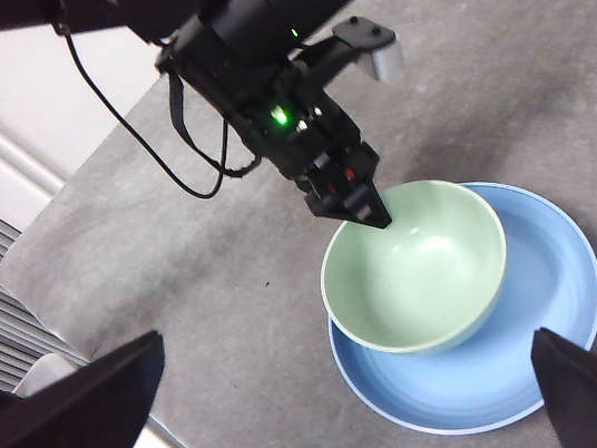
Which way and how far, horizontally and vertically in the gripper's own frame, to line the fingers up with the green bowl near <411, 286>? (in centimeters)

right by 5.0 cm / down by 11.6 cm

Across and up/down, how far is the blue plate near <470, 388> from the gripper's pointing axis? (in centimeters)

right by 8.3 cm / down by 15.7 cm

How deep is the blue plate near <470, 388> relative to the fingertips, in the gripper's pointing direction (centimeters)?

17.6 cm

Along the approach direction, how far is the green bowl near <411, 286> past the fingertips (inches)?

9.7 in

